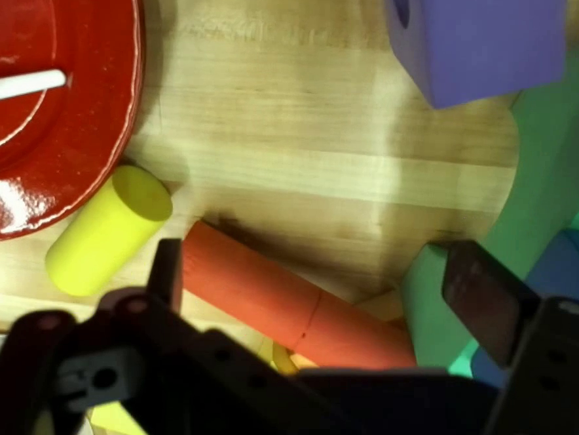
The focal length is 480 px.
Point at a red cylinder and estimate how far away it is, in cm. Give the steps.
Location: (278, 295)
Edge pixels: (279, 343), (310, 282)
Span in pixels = √((310 − 279)² + (343 − 282)²) = 68 px
True span ≈ 3.6 cm
Depth = focal length × true span ÷ span in pixels = 480 × 3.6 ÷ 68 = 25.4 cm
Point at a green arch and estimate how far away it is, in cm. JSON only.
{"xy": [552, 144], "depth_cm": 18.4}
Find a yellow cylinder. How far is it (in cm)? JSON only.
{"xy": [107, 229], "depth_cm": 24.4}
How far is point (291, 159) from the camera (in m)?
0.250
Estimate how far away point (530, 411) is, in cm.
7.4
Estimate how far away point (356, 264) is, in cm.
28.0
